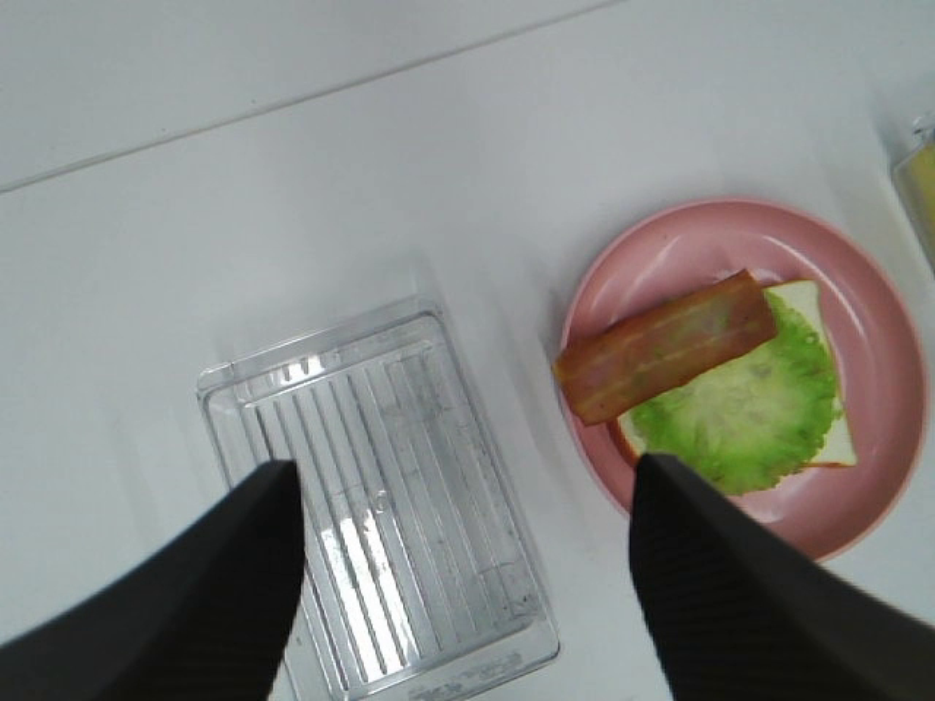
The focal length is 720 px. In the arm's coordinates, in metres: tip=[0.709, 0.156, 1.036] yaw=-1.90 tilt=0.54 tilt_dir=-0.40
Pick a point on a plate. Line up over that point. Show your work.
Plate: at (877, 367)
Going straight down, the gripper lands at: (430, 465)
Offset right in the image: about 0.260 m
Offset up in the image: about 0.060 m
Image right, in the arm's axes = (cos(yaw), sin(yaw)) = (cos(-1.90), sin(-1.90)) = (-0.323, -0.946)
Image up, in the arm's axes = (-sin(yaw), cos(yaw)) = (0.946, -0.323)
Move = offset right * image right + offset up * image up = 0.260 * (-0.323, -0.946) + 0.060 * (0.946, -0.323) = (-0.027, -0.265) m
Target = tip + move = (0.709, 0.156) + (-0.027, -0.265) = (0.682, -0.109) m
Length of the move = sqrt((-0.027)^2 + (-0.265)^2) = 0.266 m
Lined up before moving (within 0.02 m)? 0.266 >= 0.02, so no
